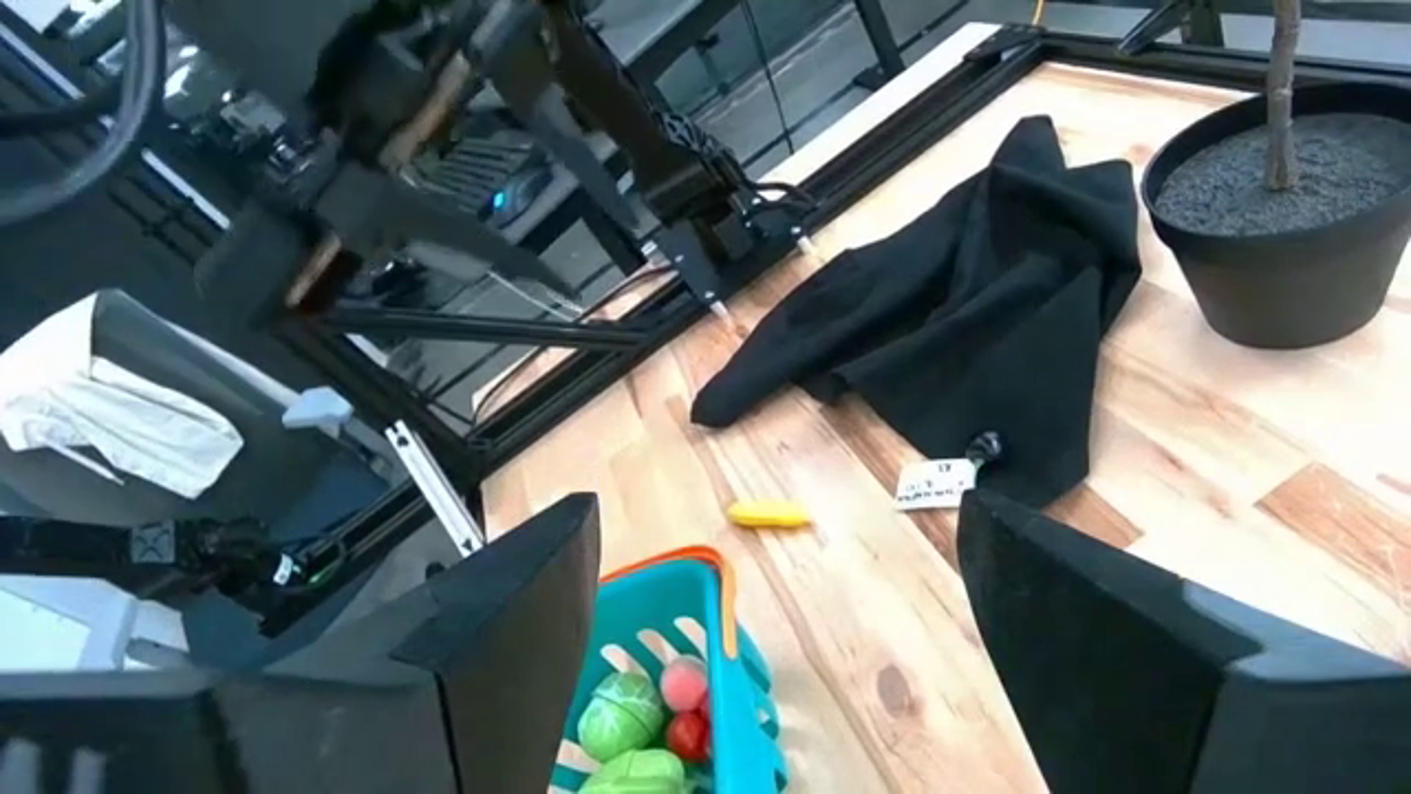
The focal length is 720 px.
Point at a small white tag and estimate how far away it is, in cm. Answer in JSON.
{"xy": [938, 481], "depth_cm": 45.2}
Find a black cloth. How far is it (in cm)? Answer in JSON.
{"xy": [953, 318], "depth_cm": 49.3}
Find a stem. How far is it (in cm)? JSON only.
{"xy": [1282, 168], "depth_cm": 35.4}
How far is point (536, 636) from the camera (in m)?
0.079
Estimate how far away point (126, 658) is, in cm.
136.6
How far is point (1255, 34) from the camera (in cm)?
57.4
